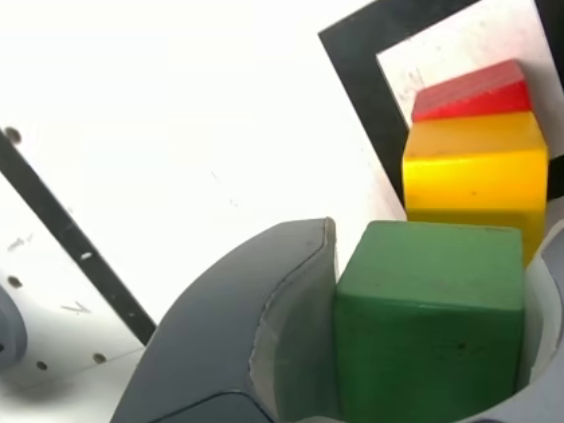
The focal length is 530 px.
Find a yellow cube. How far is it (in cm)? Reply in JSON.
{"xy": [473, 179], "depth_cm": 15.0}
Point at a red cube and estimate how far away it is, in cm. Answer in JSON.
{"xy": [473, 91], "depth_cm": 18.1}
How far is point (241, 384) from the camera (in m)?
0.07
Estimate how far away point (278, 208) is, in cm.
25.9
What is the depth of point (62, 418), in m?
0.39
